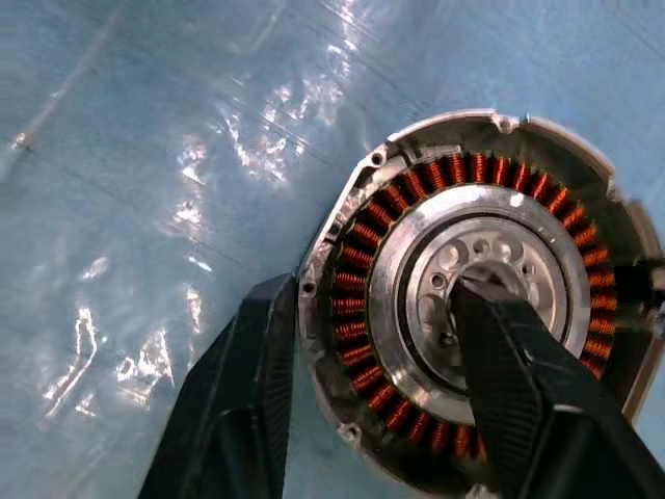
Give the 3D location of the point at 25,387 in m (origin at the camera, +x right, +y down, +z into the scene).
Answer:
(-0.070, 0.031, 0.095)

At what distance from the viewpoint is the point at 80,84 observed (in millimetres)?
100

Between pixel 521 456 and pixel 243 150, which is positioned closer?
pixel 521 456

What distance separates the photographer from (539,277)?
10.5 cm

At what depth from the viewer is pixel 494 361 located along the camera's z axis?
76mm

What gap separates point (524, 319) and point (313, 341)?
49 millimetres

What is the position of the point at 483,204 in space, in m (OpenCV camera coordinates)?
(0.039, -0.012, 0.104)

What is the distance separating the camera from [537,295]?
104mm

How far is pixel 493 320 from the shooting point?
78 mm

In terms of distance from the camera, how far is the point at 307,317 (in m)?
0.103

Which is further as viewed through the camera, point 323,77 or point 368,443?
point 323,77

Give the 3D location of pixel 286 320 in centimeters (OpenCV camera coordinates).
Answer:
(-0.9, 1.5, 9.0)

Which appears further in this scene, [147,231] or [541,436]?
[147,231]

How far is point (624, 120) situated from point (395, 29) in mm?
99

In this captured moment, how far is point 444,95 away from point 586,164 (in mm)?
47

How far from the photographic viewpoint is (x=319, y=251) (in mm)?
104

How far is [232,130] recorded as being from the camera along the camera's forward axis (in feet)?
0.364

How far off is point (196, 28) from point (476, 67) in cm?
8.8

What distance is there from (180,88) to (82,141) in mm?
28

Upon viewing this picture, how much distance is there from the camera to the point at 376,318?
0.333 feet

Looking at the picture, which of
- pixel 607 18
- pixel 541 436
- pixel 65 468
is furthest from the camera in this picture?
pixel 607 18

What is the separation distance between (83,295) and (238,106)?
0.062 m

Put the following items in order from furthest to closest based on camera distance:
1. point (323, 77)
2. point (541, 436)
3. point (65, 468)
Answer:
point (323, 77), point (65, 468), point (541, 436)
